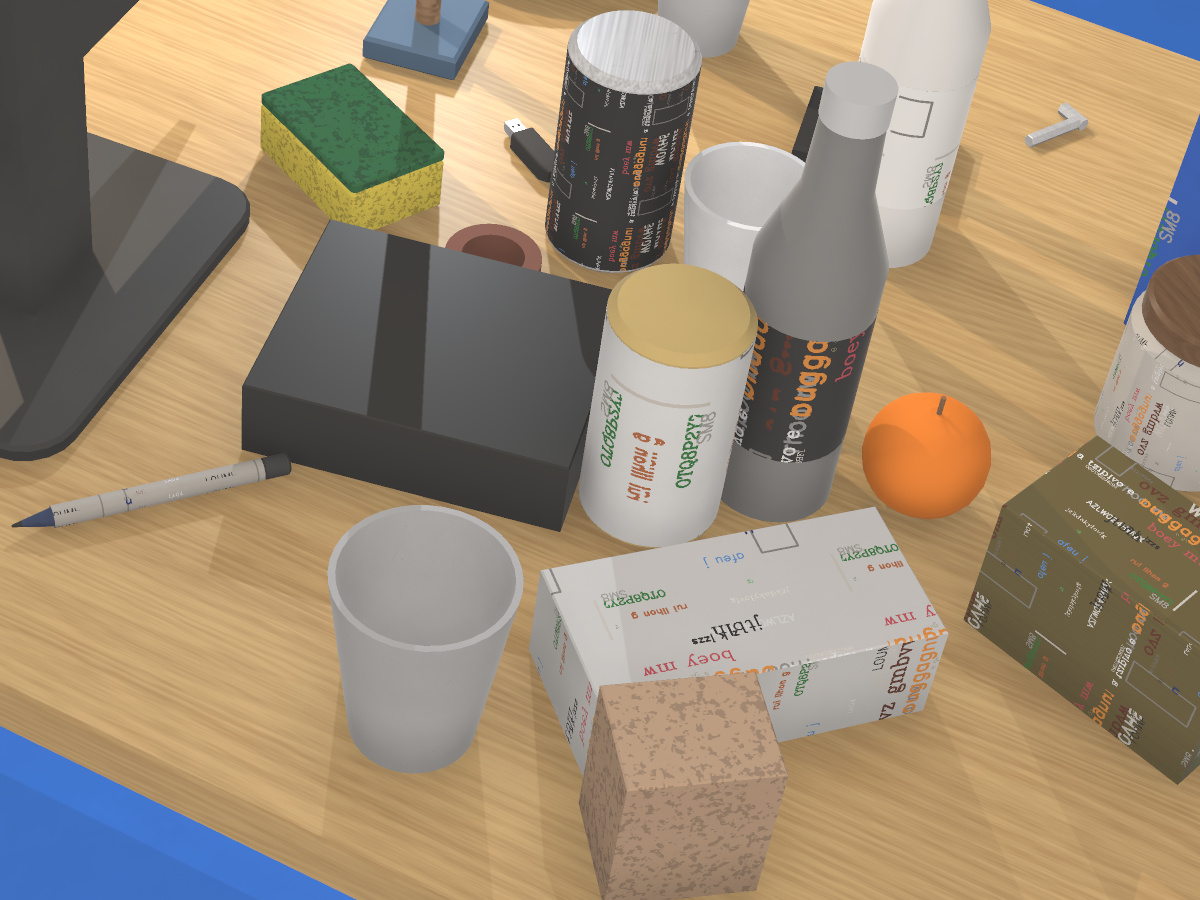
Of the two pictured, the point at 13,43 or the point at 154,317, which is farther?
the point at 154,317

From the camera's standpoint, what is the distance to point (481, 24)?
1.354m

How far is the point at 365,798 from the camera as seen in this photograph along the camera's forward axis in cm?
97.4

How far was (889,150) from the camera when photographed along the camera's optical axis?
120.0 cm

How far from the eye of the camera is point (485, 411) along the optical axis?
1.081 m

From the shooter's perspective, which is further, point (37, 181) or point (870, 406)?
point (870, 406)

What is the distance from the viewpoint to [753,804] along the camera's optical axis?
36.17 inches

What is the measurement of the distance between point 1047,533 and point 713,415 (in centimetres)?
15.2

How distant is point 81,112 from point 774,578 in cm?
39.4

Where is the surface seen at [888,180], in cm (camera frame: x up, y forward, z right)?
(13.7, 121.2, 14.7)

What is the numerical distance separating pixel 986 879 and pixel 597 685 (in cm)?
18.1

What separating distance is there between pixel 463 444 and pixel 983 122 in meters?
0.441

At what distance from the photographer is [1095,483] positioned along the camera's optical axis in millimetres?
1043

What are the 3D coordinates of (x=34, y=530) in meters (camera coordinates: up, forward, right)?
(-0.036, 1.056, -0.251)

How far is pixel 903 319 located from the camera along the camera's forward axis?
1225mm

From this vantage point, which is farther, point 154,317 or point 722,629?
point 154,317

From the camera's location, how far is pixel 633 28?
3.832 feet
